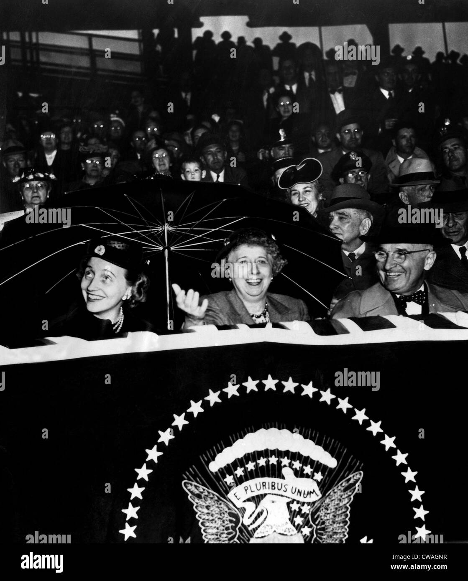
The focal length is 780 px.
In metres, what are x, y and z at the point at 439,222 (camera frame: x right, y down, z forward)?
(1.35, -0.45, 5.15)

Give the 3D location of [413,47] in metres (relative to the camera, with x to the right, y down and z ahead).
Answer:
(1.65, -2.24, 7.21)

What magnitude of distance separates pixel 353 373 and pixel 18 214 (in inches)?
116

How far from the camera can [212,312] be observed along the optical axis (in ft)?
14.5

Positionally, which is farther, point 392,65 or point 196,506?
point 392,65

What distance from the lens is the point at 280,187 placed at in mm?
5816

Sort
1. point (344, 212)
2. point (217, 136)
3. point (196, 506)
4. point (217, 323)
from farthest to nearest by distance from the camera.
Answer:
point (217, 136) → point (344, 212) → point (217, 323) → point (196, 506)

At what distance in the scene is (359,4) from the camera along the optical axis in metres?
6.99

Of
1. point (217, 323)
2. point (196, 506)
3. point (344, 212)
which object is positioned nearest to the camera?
point (196, 506)

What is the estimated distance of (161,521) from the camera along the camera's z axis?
3504 millimetres

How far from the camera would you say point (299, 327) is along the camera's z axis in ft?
12.1

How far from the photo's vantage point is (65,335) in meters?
3.59

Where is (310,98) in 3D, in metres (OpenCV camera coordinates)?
(0.70, -1.74, 7.10)

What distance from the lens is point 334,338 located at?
3.67 meters

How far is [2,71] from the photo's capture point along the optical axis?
6.88 m

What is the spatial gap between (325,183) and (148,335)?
289 cm

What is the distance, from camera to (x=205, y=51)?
7.22m

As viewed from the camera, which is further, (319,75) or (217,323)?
(319,75)

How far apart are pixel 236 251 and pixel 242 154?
234 cm

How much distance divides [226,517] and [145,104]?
14.8 feet

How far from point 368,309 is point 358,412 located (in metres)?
1.22

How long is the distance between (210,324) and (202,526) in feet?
4.04

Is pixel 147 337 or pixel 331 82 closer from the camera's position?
pixel 147 337
